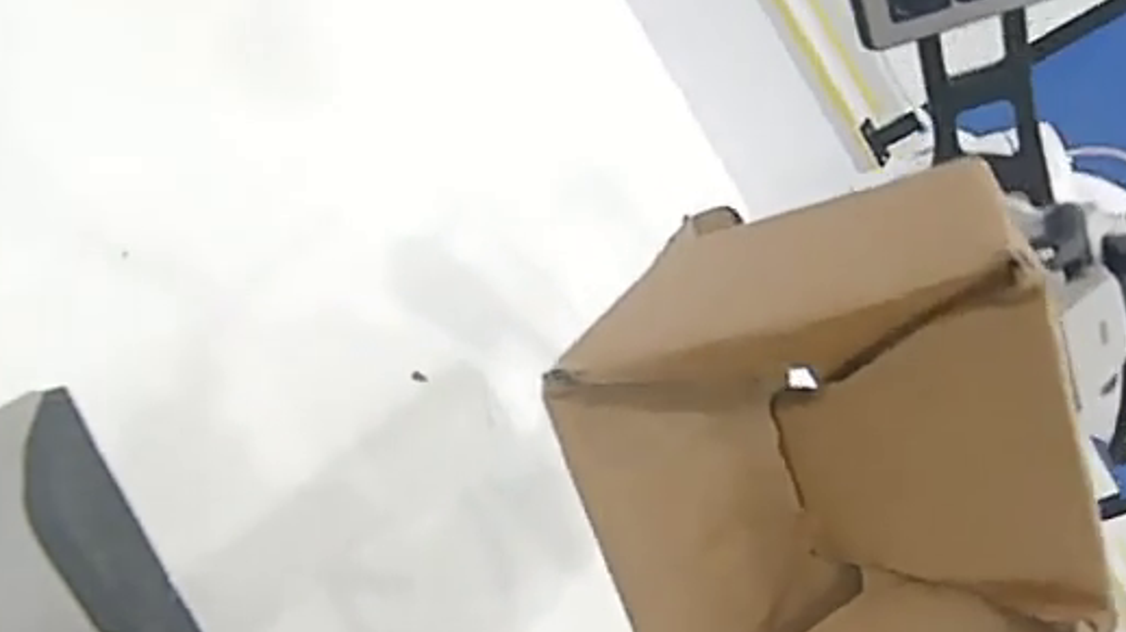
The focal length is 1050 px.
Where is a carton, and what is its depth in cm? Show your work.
Position in the image: (833, 459)
Opposite edges: (583, 505), (1075, 403)
Apparent span = √((1075 - 583)² + (505 - 403)²) = 502 px
True span ≈ 8.7 cm
Depth = focal length · true span / apparent span = 1050 · 8.7 / 502 = 18.2 cm
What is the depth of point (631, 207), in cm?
56.5
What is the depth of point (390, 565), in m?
0.342
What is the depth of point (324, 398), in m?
0.346
